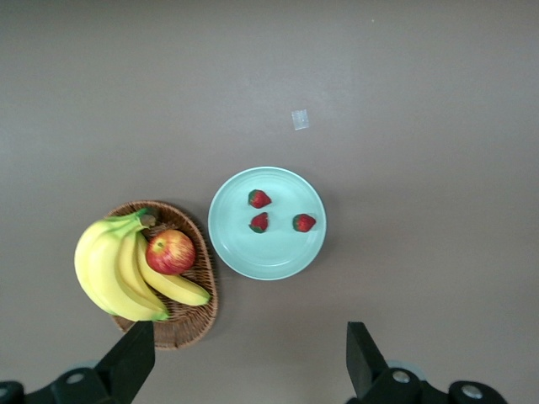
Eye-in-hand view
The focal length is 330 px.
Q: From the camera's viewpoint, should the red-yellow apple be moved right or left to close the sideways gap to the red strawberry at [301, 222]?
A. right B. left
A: A.
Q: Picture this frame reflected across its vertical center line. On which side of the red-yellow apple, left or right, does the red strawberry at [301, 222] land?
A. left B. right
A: A.
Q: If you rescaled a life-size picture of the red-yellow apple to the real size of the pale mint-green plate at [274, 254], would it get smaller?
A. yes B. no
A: B.
